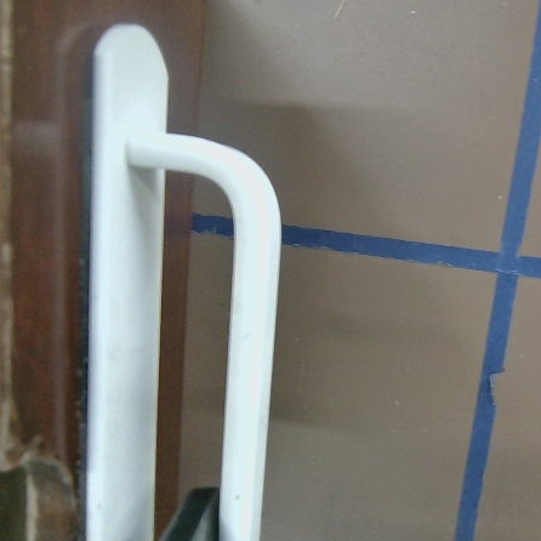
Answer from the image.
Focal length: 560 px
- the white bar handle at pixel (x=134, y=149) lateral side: left
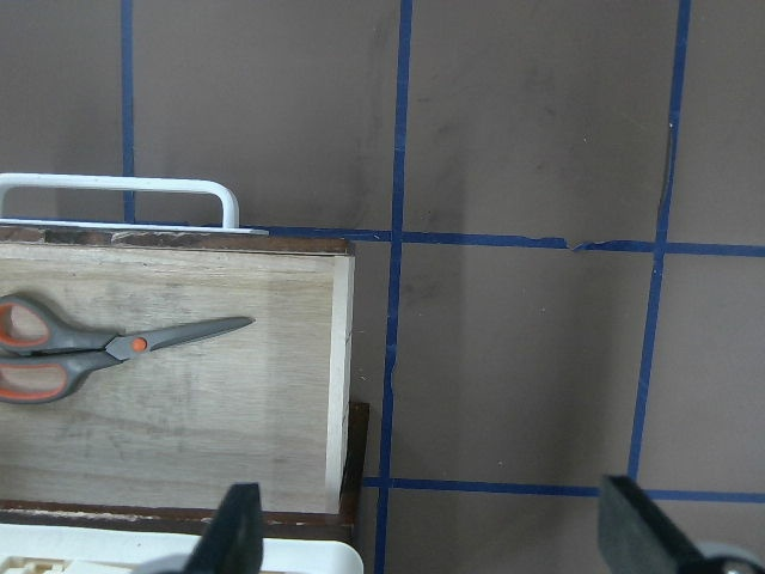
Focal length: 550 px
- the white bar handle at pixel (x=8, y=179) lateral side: left
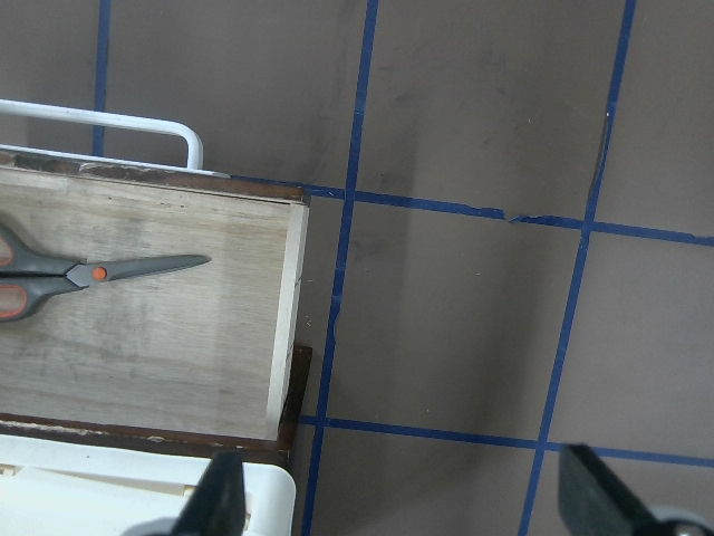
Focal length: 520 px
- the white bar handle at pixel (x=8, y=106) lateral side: left
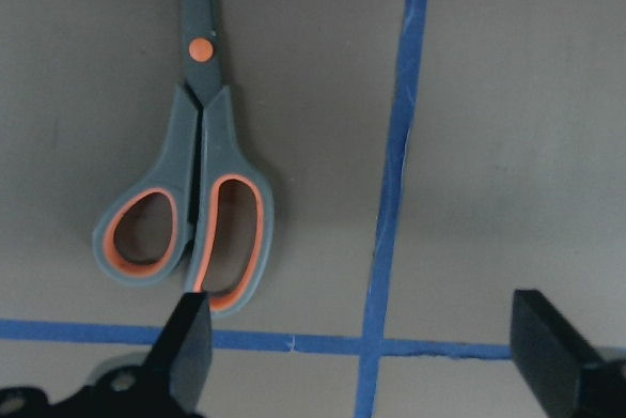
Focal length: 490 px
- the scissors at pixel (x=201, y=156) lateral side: left
